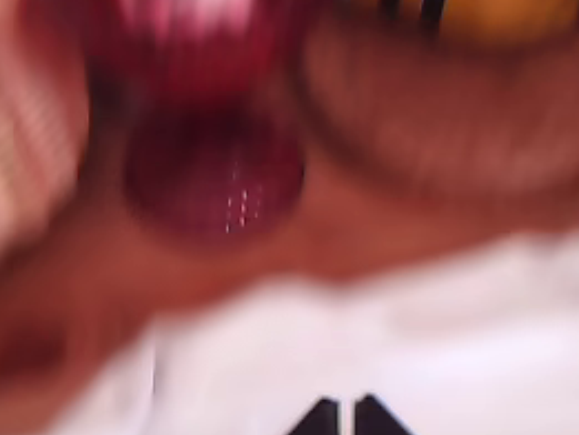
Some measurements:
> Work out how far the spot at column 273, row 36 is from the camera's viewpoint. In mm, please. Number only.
478
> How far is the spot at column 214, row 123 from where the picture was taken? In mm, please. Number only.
603
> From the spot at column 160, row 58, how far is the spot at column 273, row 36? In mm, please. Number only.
55
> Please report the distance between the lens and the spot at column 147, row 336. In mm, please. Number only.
508
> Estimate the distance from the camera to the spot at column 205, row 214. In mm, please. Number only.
555
